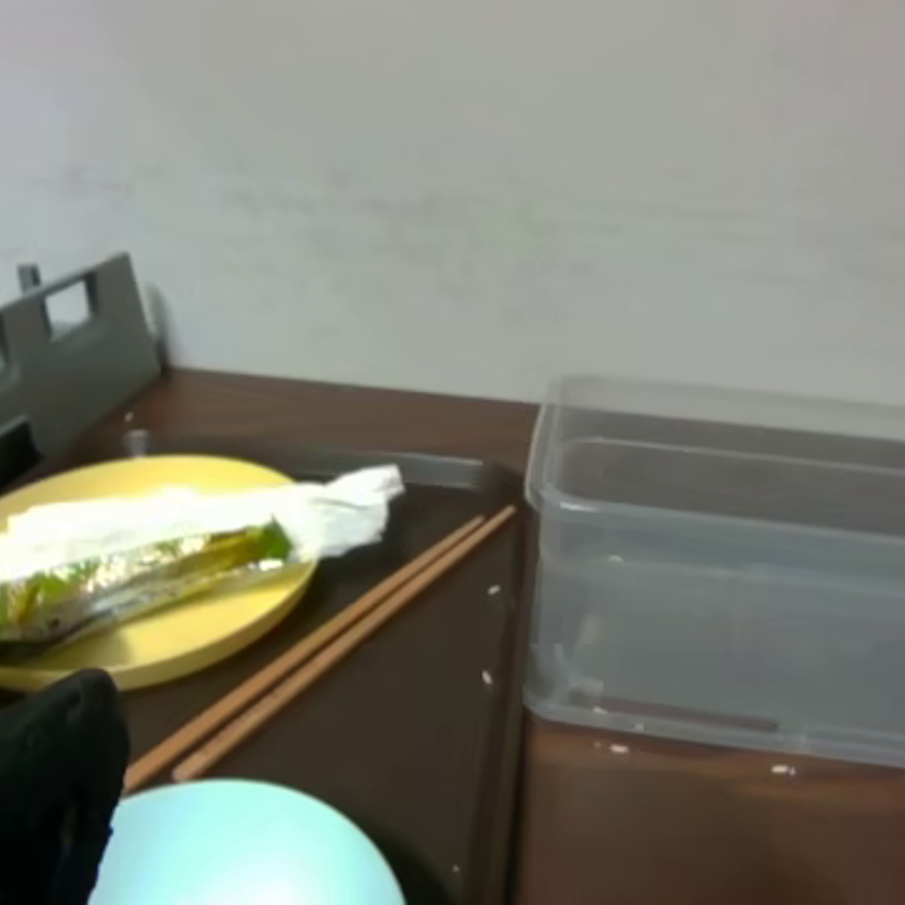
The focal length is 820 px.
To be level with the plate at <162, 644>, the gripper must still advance 8.7 in.
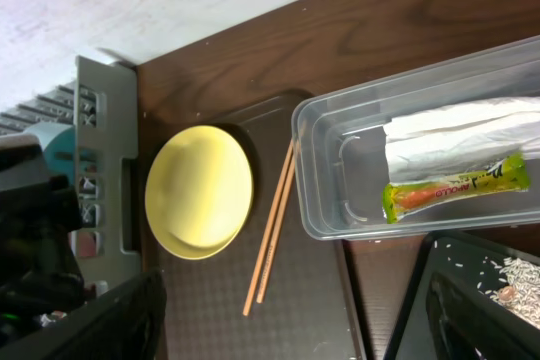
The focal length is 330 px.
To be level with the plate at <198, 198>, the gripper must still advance 13.4 in.
